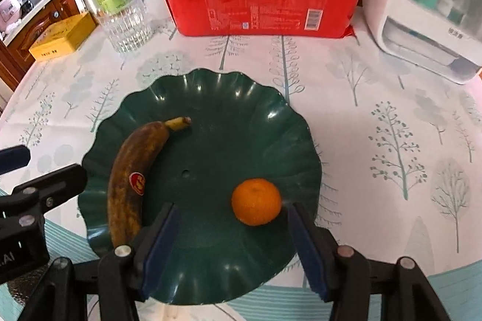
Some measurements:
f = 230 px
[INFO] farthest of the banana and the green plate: the green plate
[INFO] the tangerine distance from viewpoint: 6.7 in
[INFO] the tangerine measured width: 1.6 in
